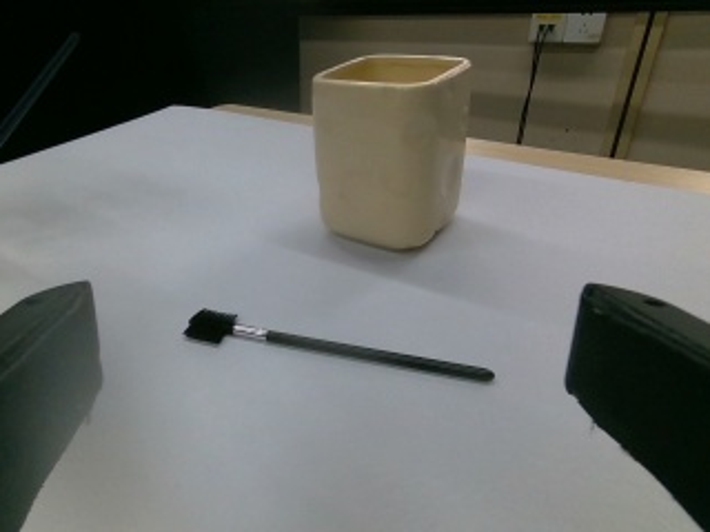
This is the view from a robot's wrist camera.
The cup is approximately ten centimetres in width.
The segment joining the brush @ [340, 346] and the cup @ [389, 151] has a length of twelve centimetres.
